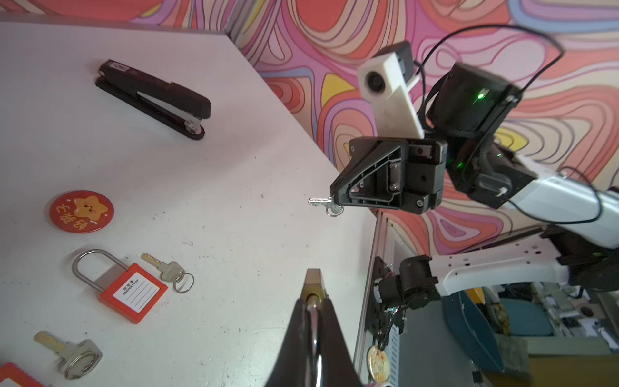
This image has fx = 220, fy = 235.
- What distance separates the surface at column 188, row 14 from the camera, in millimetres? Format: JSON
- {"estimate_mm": 527}
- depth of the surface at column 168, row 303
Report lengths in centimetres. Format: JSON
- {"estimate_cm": 26}
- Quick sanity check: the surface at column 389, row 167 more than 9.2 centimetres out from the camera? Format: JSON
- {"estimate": true}
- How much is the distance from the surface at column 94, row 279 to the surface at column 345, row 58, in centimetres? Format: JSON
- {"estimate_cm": 66}
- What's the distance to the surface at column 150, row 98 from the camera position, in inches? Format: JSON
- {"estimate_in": 14}
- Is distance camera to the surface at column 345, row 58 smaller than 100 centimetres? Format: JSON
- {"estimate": true}
